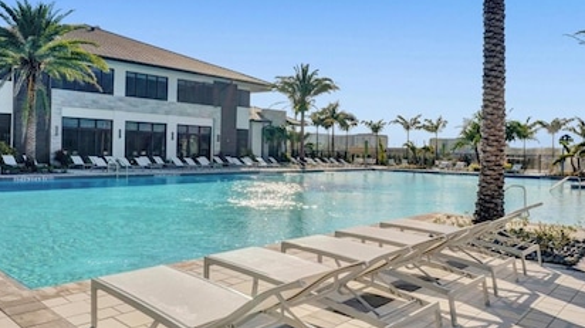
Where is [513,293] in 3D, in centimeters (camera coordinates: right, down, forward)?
(246, 145, 549)

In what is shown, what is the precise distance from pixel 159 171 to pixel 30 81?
7832mm

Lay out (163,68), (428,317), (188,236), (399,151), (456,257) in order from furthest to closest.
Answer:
(399,151) → (163,68) → (188,236) → (456,257) → (428,317)

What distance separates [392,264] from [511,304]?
62.8 inches

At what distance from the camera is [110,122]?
1079 inches

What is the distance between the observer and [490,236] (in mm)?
6513

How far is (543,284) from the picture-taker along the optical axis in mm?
5913

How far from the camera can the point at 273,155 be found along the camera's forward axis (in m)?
39.7

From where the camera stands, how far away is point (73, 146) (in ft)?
84.9

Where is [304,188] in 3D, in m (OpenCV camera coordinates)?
(0.51, 1.09, 21.50)

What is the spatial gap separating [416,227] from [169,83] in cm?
2649

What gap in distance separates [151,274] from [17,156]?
2215 cm

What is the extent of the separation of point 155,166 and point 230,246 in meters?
20.4

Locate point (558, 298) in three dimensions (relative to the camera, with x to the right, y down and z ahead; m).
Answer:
(2.88, 1.47, 5.35)

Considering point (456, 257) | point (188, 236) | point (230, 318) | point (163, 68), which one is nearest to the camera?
point (230, 318)

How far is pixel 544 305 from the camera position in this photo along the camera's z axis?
5.08m

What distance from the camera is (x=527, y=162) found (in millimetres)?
39142

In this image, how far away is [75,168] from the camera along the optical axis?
80.1ft

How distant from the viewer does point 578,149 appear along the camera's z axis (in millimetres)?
30089

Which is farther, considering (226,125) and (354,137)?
(354,137)

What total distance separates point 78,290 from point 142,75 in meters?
26.0

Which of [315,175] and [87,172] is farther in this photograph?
[315,175]

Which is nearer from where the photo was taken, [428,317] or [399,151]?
[428,317]
